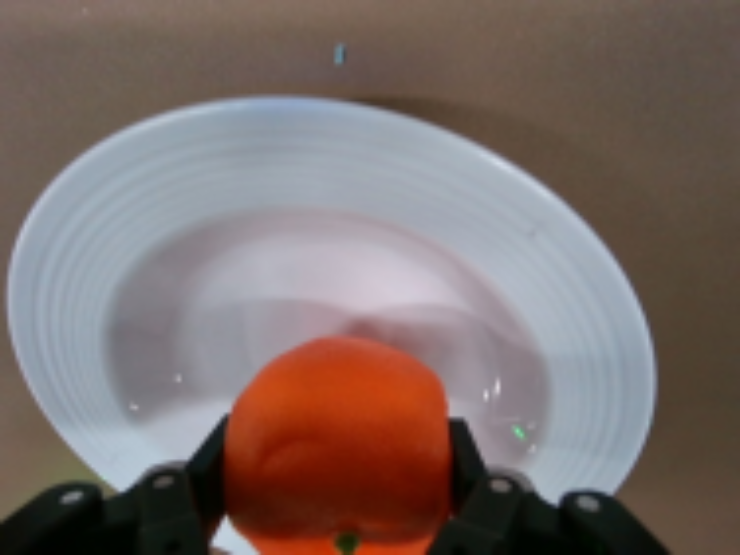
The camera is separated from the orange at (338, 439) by 11.4 cm.
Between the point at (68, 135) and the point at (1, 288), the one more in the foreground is the point at (68, 135).
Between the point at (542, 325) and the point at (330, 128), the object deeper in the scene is the point at (542, 325).
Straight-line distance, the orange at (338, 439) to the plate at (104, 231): 8.8 cm.
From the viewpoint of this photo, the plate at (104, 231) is 12.7 cm away.
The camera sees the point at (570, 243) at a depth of 11.0 cm.
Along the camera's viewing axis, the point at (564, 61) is 11.8 cm out.
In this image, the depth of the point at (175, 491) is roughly 10.8 cm.
